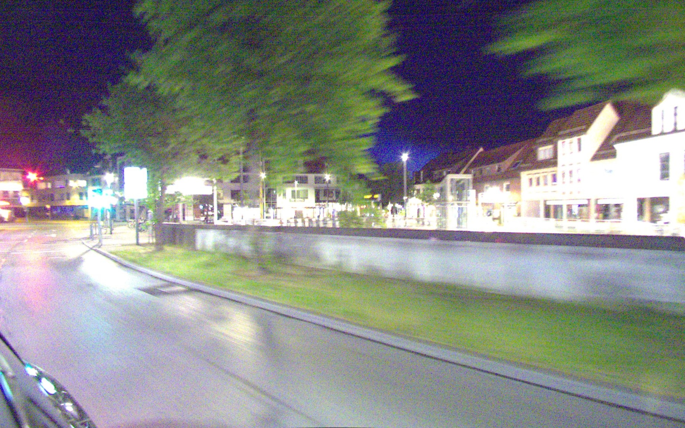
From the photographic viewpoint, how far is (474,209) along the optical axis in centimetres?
3495

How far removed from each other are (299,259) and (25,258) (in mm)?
9582

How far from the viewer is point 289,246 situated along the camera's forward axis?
32.1 feet

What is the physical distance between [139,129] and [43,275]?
6.45 m

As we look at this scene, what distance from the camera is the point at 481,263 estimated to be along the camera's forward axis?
6.29 metres

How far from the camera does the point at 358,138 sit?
324 inches

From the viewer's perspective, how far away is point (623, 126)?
104 ft

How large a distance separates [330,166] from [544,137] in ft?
129

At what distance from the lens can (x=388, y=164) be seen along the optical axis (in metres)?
57.5

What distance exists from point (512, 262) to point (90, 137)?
13.6 metres

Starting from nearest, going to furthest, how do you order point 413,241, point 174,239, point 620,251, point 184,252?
point 620,251 < point 413,241 < point 184,252 < point 174,239

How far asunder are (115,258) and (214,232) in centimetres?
320

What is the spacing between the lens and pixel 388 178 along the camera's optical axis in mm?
55493

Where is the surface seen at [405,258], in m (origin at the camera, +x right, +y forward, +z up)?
(1.40, 7.30, -0.91)

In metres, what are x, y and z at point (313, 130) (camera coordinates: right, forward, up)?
(-0.46, 6.82, 1.53)

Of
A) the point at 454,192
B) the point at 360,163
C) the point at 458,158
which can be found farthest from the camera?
the point at 458,158

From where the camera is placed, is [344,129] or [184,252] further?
[184,252]

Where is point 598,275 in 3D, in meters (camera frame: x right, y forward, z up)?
(3.84, 5.23, -0.89)

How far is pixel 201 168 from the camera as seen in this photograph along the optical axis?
42.1 feet

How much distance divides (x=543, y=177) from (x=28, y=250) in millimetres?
42796

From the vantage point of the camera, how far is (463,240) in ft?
21.4

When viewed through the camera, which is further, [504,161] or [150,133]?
[504,161]

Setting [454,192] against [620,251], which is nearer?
[620,251]
